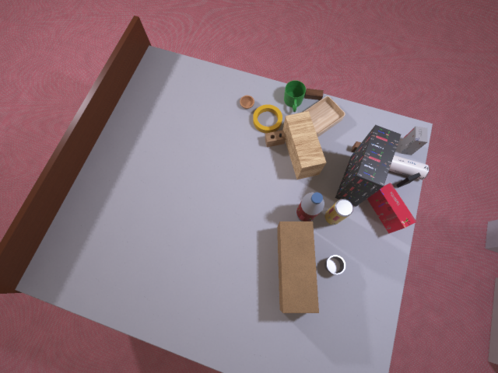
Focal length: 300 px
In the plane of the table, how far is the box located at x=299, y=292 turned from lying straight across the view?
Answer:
Around 90°.
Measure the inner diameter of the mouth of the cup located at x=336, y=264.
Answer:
Around 0.050 m.
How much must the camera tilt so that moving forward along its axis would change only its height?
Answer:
Around 18°.
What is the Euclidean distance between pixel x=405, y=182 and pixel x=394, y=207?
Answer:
Around 0.132 m.
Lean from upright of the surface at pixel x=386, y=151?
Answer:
Around 90°.
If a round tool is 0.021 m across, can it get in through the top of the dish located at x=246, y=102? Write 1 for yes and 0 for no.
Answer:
1
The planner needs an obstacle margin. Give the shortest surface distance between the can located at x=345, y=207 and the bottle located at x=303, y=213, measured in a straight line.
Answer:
Around 0.031 m.
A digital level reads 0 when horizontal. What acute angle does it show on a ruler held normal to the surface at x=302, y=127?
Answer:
Around 90°.
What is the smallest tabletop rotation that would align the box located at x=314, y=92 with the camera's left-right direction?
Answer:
Around 8°.
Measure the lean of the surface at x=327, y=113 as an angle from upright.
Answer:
Around 90°.
